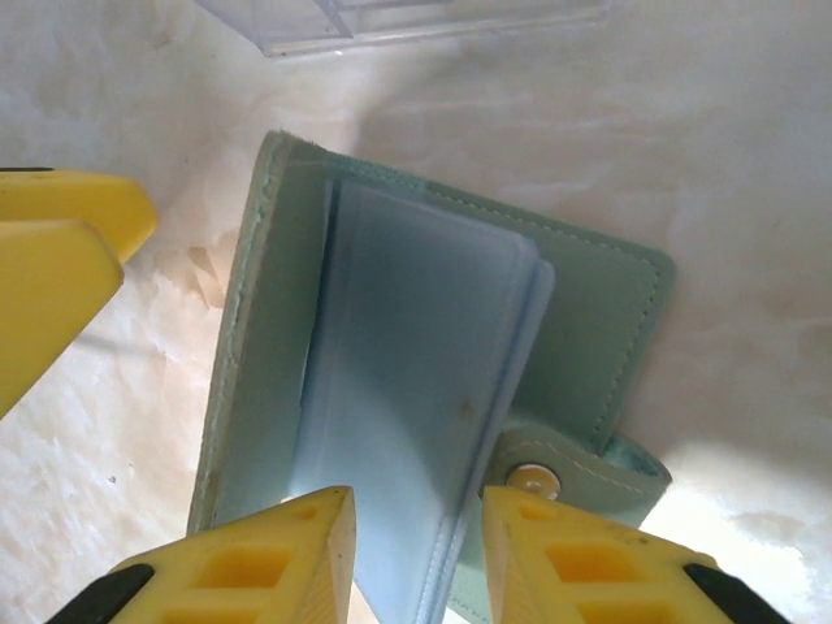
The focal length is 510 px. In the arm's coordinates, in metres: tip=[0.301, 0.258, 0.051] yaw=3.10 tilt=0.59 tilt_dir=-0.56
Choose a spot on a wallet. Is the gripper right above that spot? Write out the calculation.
Wallet: pixel (429, 338)
Where the gripper would land: (456, 476)
Gap right in the picture ≈ -0.007 m
Gap up in the picture ≈ 0.028 m
Picture right, in the arm's axes = (cos(yaw), sin(yaw)) = (cos(3.10), sin(3.10)) = (-0.999, 0.042)
Picture up, in the arm's axes = (-sin(yaw), cos(yaw)) = (-0.042, -0.999)
Move = gap right × picture right + gap up × picture up = -0.007 × (-0.999, 0.042) + 0.028 × (-0.042, -0.999) = (0.006, -0.028) m
New position = tip + move = (0.301, 0.258) + (0.006, -0.028) = (0.307, 0.230) m
Length of the move = √(0.006² + (-0.028)²) = 0.029 m
Lined up (within 0.02 m)? 0.029 ≥ 0.02, so no
